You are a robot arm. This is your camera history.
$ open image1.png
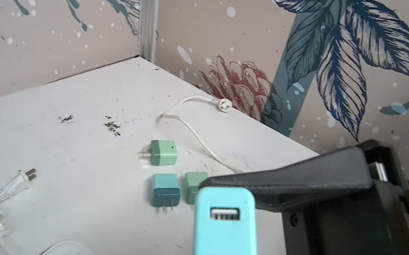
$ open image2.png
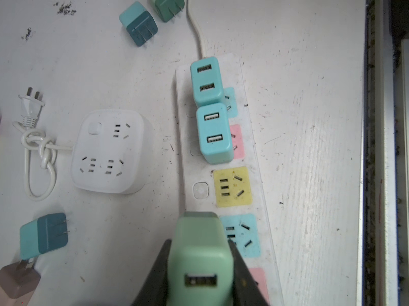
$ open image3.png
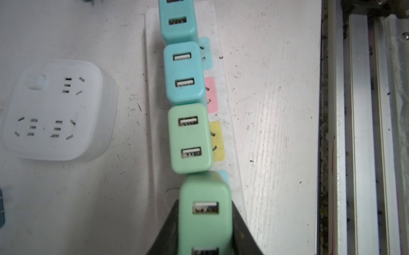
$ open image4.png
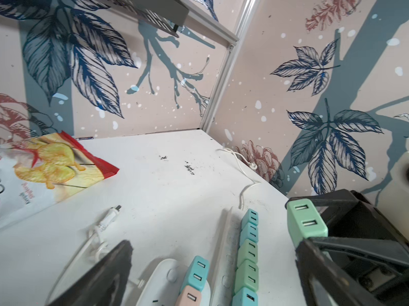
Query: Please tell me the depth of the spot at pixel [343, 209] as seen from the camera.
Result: around 19.2 centimeters
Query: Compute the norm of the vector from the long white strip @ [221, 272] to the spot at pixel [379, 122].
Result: around 60.2 centimeters
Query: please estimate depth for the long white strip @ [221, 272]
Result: around 31.3 centimeters
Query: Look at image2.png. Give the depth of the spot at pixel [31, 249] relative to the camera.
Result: around 20.4 centimeters
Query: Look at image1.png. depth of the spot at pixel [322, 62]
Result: around 57.4 centimeters
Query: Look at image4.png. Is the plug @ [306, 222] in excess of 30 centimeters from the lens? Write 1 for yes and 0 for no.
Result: 0
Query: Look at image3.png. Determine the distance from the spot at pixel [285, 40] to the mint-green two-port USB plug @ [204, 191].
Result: around 19.8 centimeters
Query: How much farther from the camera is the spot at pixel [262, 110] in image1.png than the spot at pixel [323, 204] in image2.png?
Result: 52.8 centimeters
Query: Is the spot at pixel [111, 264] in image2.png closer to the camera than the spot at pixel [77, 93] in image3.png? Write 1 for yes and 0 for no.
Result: 0
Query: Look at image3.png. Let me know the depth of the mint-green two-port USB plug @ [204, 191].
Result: around 6.9 centimeters
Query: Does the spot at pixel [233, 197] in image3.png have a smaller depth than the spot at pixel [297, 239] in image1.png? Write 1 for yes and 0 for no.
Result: 1
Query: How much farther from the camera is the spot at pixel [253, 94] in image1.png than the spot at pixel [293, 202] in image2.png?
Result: 51.9 centimeters
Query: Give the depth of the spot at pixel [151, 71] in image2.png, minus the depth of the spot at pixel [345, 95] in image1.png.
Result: -32.5 centimeters
